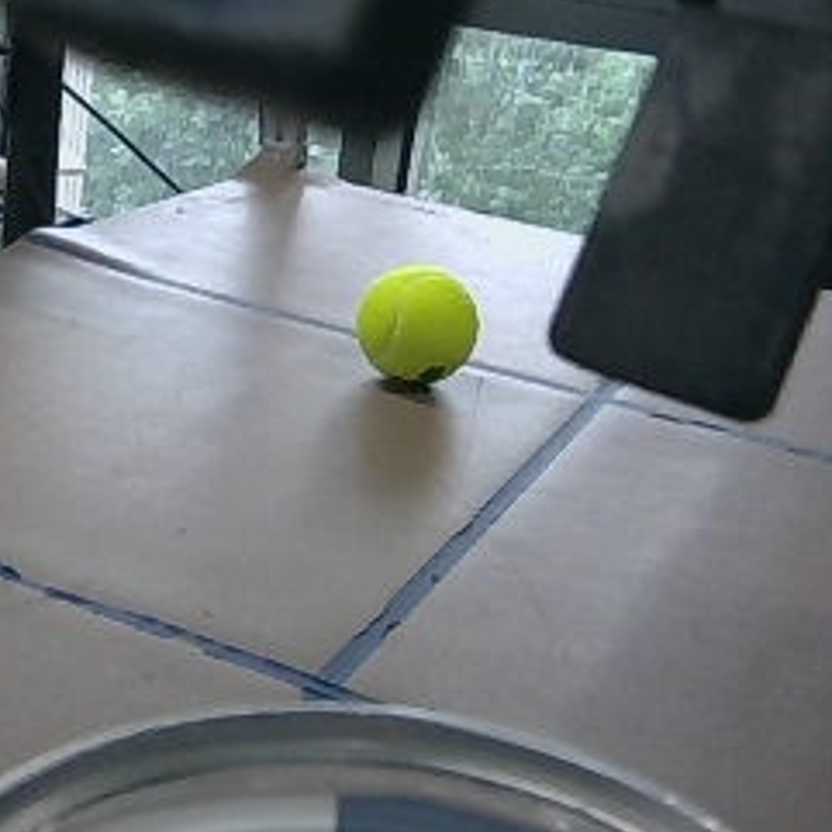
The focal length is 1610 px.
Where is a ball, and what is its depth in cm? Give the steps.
Position in the image: (416, 322)
Edges: (357, 326), (478, 326)
Apparent size = 478 - 357 = 121 px
Actual size ~ 6.6 cm
Distance = focal length * actual size / apparent size = 1610 * 6.6 / 121 = 87.8 cm
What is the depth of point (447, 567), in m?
0.685
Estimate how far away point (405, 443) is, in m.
0.819
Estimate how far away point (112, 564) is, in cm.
65.1
